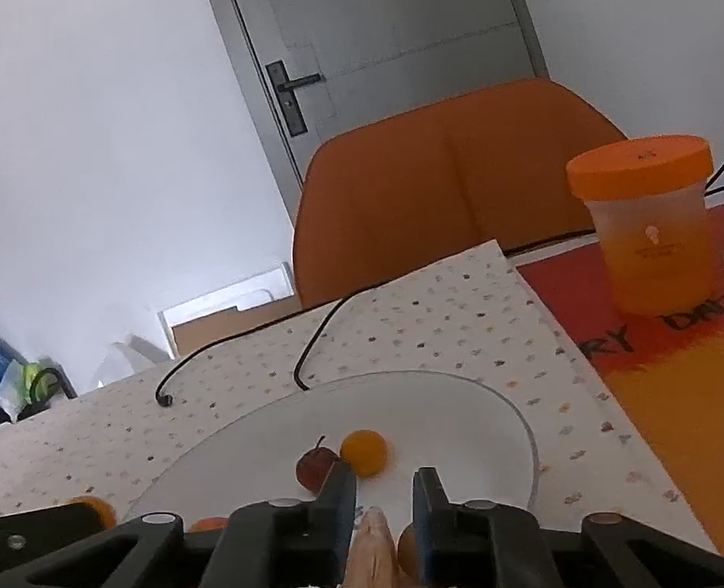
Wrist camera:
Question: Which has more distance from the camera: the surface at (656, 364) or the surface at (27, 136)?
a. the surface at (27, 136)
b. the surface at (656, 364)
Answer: a

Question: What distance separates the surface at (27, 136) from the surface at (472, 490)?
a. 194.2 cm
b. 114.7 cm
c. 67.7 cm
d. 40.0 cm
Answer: a

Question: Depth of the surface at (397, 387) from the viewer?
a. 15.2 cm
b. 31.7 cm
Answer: b

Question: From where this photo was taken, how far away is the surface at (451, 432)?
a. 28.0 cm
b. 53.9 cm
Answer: a

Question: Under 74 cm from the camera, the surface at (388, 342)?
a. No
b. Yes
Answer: b

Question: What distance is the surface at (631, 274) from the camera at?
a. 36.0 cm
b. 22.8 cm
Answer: a

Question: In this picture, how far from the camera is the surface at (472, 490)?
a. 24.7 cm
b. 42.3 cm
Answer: a

